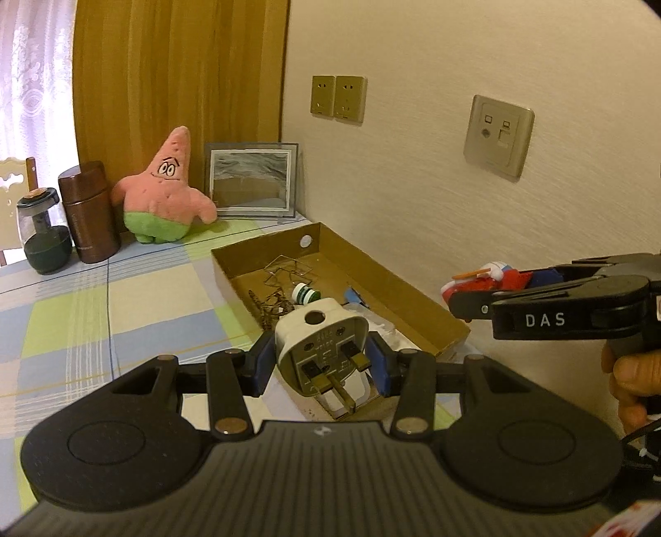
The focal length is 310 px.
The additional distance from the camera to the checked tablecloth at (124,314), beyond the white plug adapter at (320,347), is 27.7 centimetres.
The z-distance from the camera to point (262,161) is 66.8 centimetres.
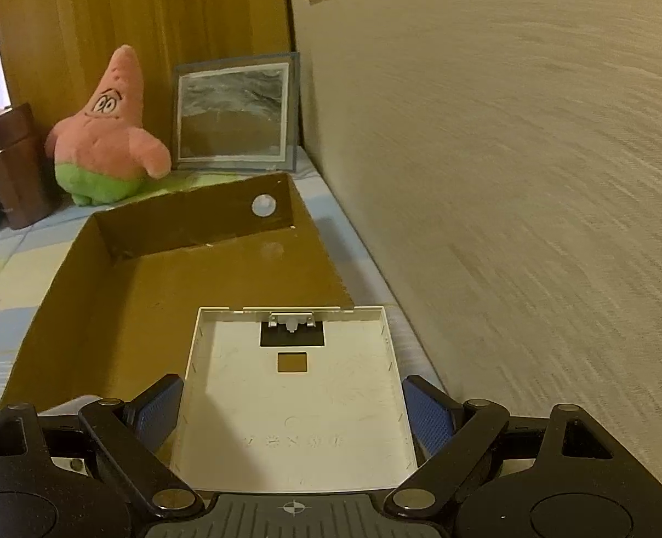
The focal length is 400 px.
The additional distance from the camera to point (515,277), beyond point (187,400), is 3.6 centimetres.
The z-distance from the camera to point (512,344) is 18.2 centimetres.
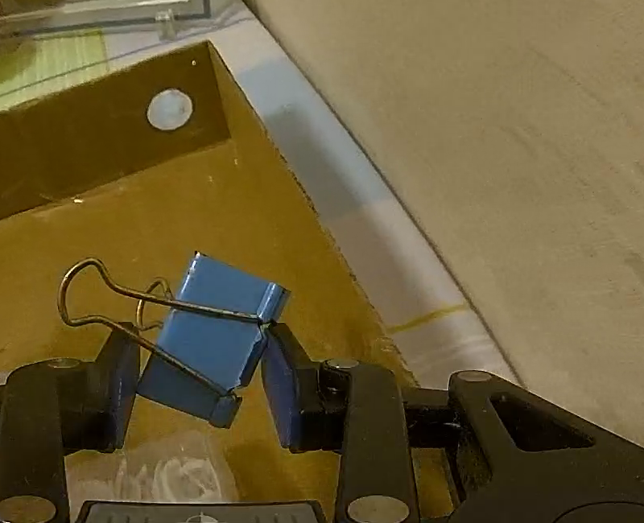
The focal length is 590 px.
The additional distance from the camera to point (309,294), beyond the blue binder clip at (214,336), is 12.0 centimetres.
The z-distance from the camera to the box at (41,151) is 28.9 centimetres.
